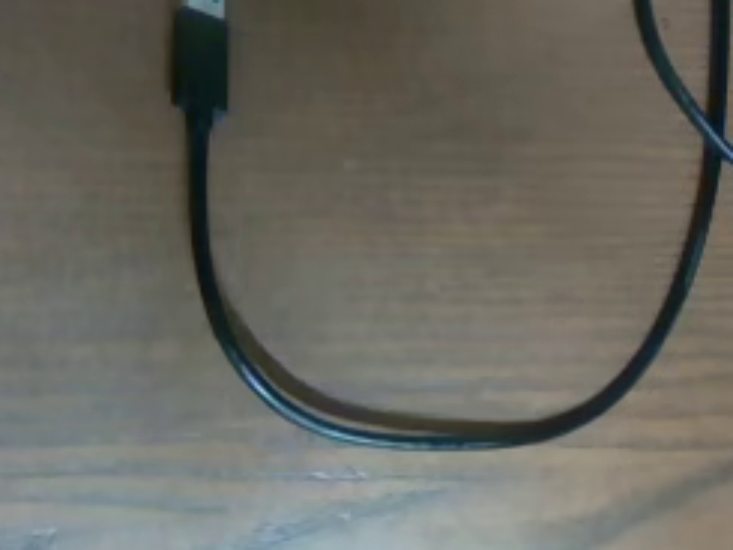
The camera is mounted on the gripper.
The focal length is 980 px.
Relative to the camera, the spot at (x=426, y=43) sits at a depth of 0.306 m.
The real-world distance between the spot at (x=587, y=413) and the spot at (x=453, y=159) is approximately 0.090 m.
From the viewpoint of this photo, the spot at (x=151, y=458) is 0.281 m away.
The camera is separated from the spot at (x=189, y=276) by 0.288 m.
